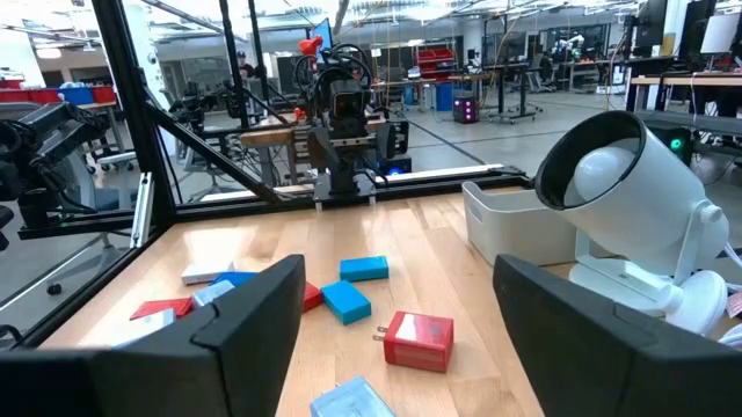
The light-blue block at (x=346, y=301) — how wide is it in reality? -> 3.6 centimeters
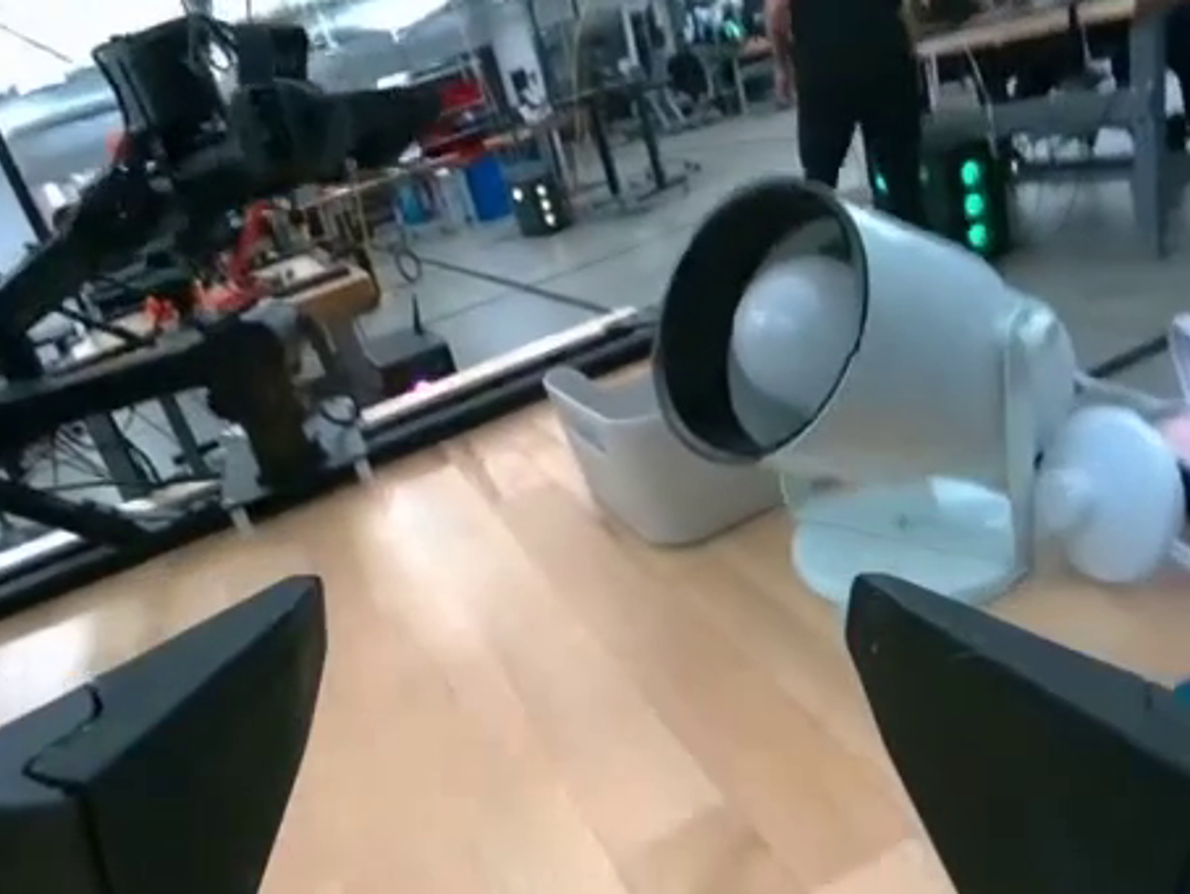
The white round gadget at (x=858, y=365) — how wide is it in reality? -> 19.7 centimeters
